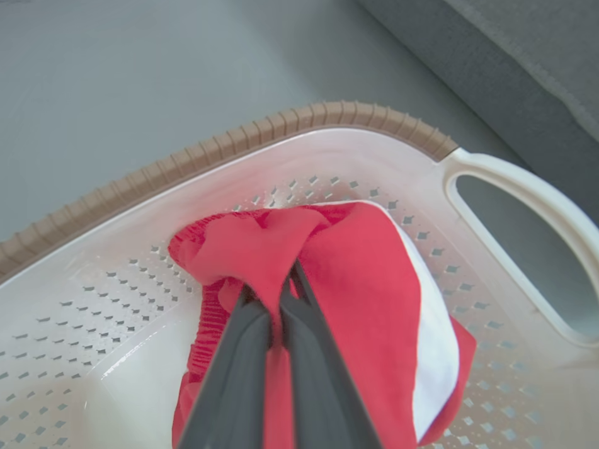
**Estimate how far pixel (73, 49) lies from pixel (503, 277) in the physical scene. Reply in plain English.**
About 48.1 centimetres apart.

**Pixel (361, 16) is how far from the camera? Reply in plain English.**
About 39.0 centimetres.

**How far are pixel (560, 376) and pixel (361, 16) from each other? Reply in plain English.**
roughly 41.7 centimetres

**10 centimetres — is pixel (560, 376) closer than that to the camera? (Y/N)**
N

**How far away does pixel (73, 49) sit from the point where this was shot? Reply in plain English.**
Close to 34.3 centimetres.

